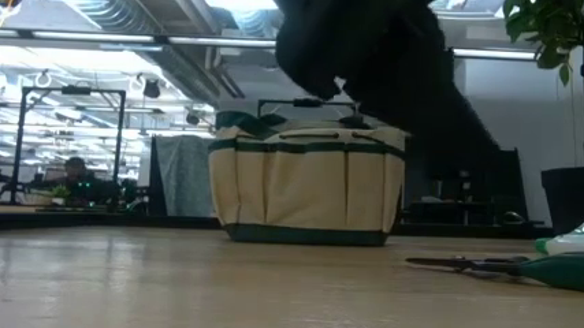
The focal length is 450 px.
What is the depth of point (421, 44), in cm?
22.1
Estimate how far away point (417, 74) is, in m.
0.240
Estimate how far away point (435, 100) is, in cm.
23.9
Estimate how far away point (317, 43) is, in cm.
19.1
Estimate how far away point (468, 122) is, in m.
0.238
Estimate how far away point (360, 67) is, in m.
0.249
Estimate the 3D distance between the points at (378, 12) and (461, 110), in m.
0.081
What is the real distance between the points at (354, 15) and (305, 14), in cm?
9.0
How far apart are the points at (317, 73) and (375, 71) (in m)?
0.045
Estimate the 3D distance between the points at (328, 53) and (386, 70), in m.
0.044
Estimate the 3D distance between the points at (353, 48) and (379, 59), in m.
0.044
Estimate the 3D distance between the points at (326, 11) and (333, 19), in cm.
0.5
